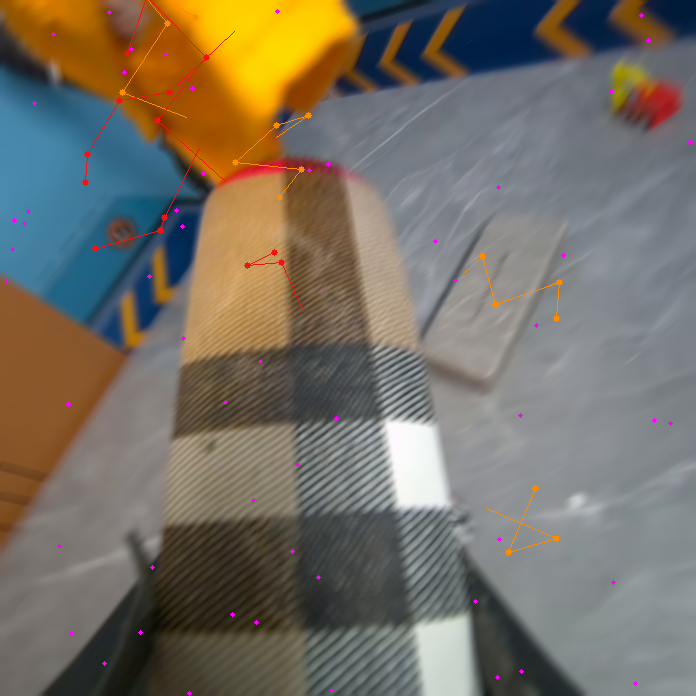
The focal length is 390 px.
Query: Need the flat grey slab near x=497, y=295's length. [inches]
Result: 7.2 in
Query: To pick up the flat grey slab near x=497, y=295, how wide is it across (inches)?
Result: 3.1 in
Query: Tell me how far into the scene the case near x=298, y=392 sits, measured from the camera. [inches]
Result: 2.8 in
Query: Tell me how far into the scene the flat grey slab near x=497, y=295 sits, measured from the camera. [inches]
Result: 14.4 in
